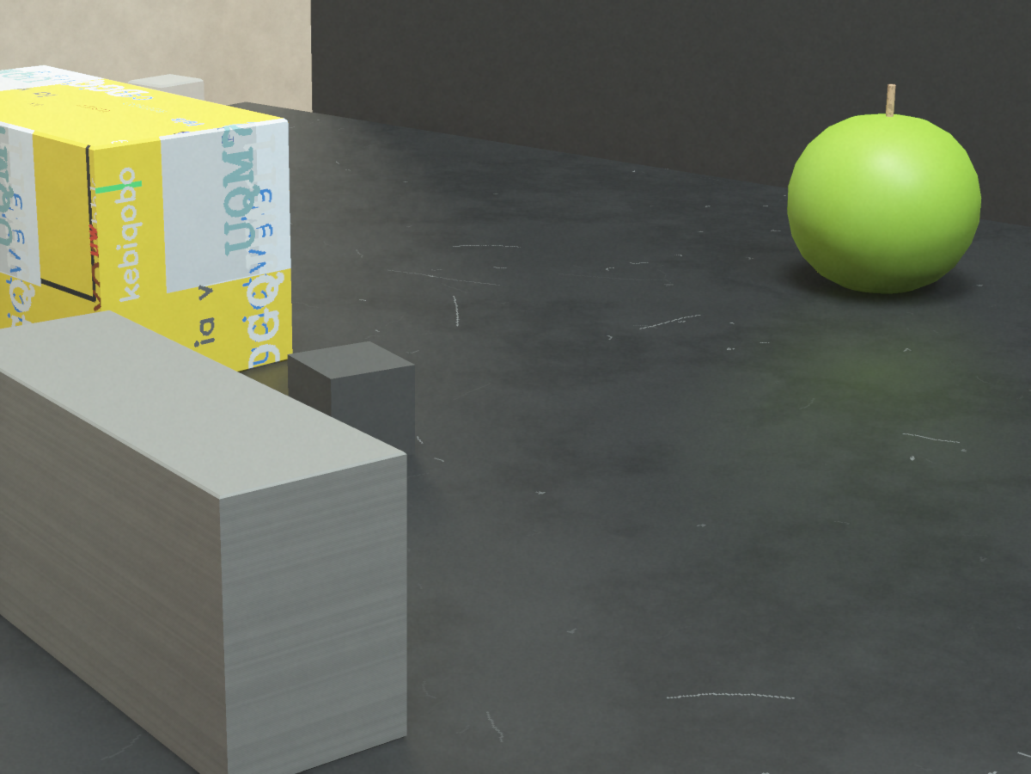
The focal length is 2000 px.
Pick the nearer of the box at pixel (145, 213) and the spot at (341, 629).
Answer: spot at (341, 629)
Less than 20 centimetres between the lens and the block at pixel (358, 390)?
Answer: no
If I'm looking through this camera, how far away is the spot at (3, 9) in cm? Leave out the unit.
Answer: 382.1
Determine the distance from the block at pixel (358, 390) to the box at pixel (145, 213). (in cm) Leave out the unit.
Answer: 8.6
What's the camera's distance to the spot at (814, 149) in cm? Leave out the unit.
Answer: 64.8
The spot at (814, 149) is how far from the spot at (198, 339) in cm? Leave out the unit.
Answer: 21.7
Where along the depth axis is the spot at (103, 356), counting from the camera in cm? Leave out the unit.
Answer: 39.4
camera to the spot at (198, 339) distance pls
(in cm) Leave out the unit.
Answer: 55.3
